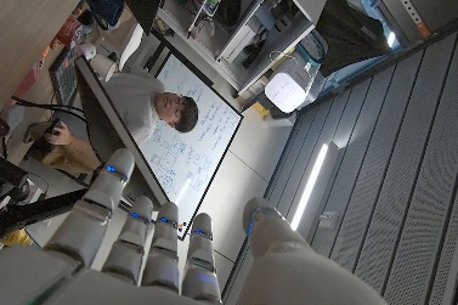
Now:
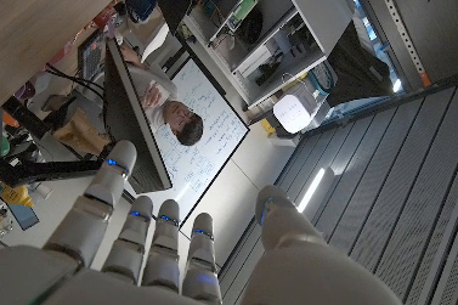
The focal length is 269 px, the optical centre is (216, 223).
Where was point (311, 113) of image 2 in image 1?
[305, 88]
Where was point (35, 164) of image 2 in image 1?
[22, 207]
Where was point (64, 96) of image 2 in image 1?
[46, 121]
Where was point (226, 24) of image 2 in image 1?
[203, 10]
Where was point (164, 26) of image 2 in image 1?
[137, 26]
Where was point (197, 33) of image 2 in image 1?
[174, 25]
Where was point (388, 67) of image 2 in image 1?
[381, 23]
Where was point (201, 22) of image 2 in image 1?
[176, 13]
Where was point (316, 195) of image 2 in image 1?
[322, 172]
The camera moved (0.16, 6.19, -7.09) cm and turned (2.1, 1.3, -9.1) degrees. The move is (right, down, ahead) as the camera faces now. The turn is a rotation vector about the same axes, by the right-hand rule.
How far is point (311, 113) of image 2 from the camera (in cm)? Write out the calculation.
Match in image 1: (305, 88)
Lens distortion: small, but non-square pixels can throw off triangulation
Depth ≈ 210.9 cm
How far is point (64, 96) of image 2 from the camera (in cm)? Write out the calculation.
Match in image 1: (46, 121)
Lens distortion: small, but non-square pixels can throw off triangulation
Depth ≈ 119.7 cm
